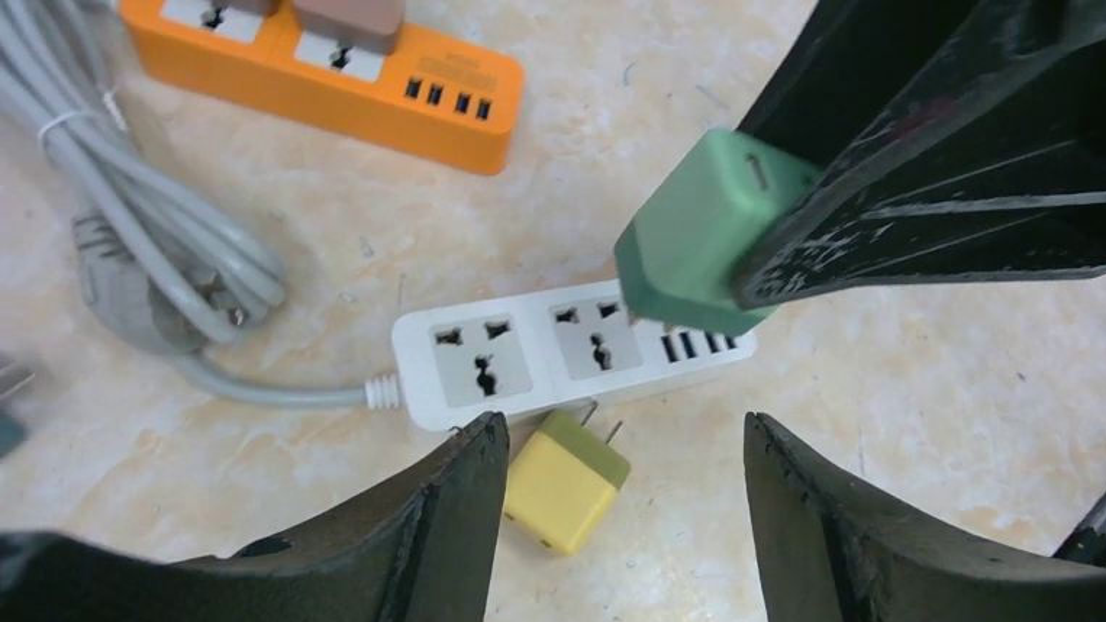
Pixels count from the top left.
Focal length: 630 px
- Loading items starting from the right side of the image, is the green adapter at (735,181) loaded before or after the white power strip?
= before
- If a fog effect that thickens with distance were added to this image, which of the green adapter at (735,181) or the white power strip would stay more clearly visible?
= the green adapter
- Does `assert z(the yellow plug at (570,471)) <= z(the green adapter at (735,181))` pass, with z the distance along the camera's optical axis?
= no
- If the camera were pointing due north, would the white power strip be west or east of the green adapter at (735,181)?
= west
